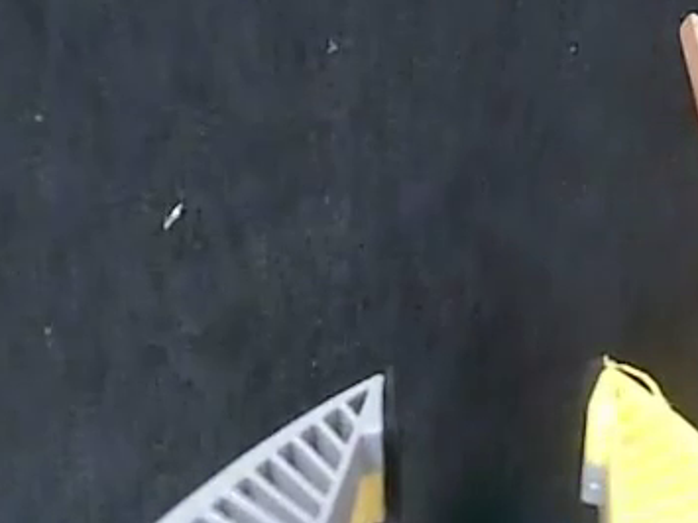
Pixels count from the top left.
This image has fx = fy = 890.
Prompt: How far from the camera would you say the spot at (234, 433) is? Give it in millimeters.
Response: Roughly 149 millimeters.

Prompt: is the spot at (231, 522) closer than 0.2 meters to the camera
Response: Yes.

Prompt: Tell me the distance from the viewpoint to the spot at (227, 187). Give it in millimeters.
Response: Roughly 155 millimeters.

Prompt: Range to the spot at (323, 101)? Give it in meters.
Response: Roughly 0.157 meters.

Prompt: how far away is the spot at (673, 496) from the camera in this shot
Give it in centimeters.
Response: Roughly 10.1 centimeters.

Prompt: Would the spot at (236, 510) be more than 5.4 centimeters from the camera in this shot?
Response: Yes.

